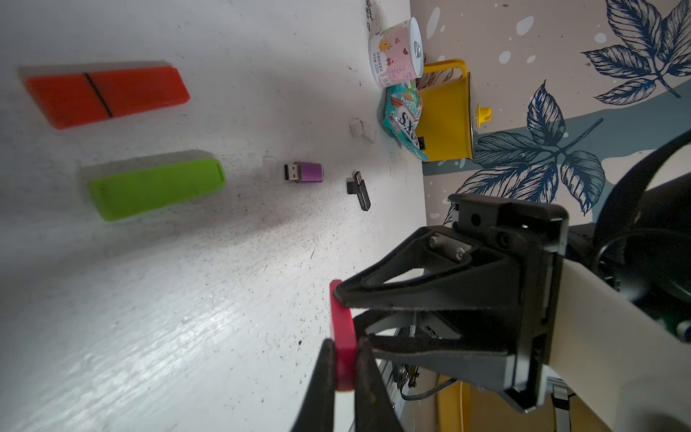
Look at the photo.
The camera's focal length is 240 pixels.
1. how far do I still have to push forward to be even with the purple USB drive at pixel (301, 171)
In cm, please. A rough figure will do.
14cm
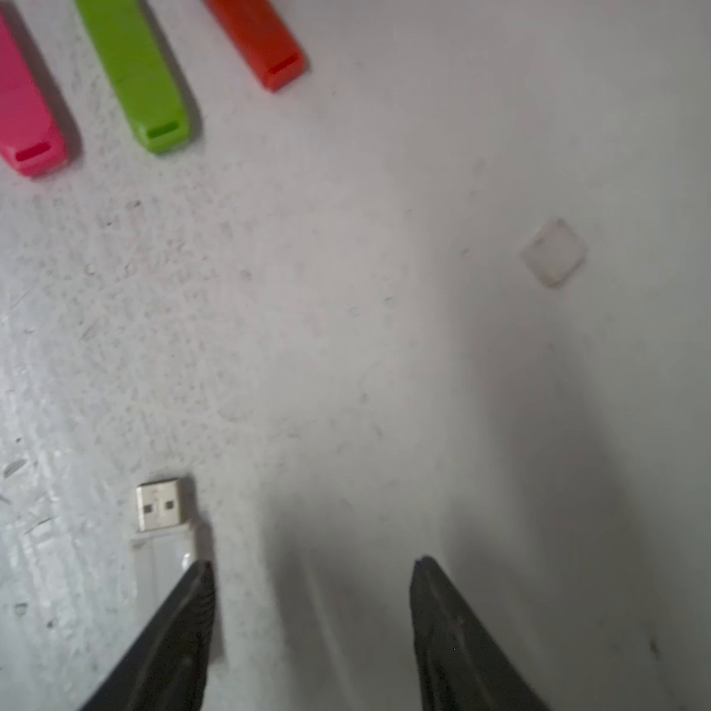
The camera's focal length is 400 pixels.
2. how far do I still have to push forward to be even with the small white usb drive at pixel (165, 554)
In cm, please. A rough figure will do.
2cm
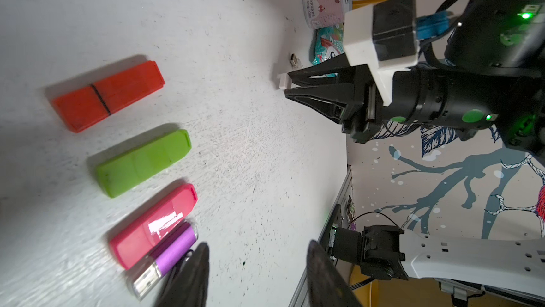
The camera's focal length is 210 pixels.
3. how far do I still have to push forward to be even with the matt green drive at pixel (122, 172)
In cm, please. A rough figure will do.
3cm
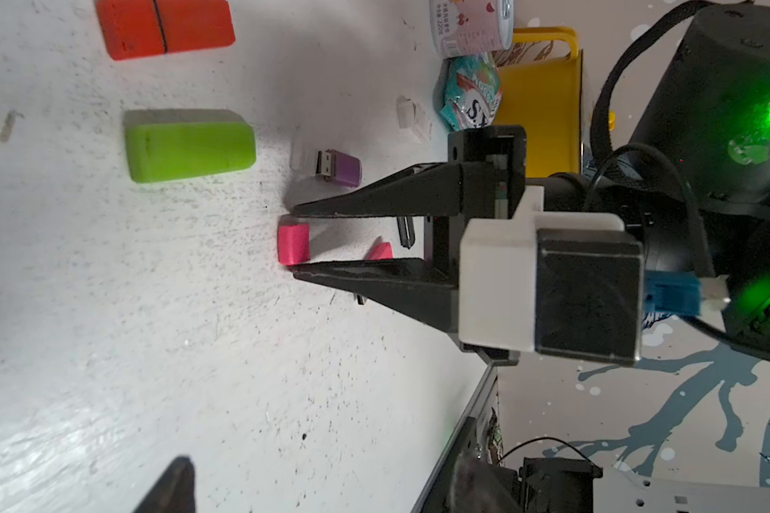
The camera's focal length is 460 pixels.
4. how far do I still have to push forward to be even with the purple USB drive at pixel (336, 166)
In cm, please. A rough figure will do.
18cm
